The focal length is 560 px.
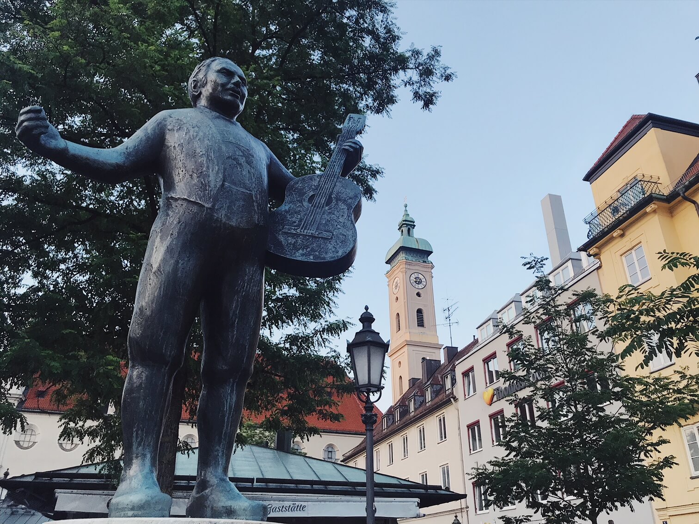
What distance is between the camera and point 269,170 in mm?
2779

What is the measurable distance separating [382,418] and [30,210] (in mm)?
38986

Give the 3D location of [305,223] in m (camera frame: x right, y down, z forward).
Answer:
(-0.20, -0.17, 2.57)

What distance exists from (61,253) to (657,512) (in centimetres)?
1741

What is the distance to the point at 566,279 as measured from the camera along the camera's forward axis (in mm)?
24391

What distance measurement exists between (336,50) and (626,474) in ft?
30.3

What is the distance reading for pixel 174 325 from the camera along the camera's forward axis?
215cm

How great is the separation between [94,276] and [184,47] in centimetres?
360

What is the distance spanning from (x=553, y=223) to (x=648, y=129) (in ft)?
38.0

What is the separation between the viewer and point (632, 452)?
33.4ft

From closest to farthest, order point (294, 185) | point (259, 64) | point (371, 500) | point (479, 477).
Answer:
point (294, 185)
point (371, 500)
point (259, 64)
point (479, 477)

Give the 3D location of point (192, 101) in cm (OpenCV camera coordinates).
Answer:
(-75, -77, 269)

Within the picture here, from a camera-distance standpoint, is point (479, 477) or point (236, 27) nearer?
point (236, 27)

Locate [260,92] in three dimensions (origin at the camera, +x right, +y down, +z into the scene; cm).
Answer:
(-138, -262, 869)

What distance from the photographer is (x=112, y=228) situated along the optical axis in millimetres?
8359

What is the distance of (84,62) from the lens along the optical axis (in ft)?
23.4

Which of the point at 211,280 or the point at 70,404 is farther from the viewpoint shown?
the point at 70,404

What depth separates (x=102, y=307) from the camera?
7680 millimetres

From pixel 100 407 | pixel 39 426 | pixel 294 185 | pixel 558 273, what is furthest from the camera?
pixel 39 426

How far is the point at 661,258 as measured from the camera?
25.2ft

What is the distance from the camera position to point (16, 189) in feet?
26.7

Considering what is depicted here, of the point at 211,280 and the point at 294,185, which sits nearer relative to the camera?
the point at 211,280

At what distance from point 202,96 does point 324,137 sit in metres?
7.61
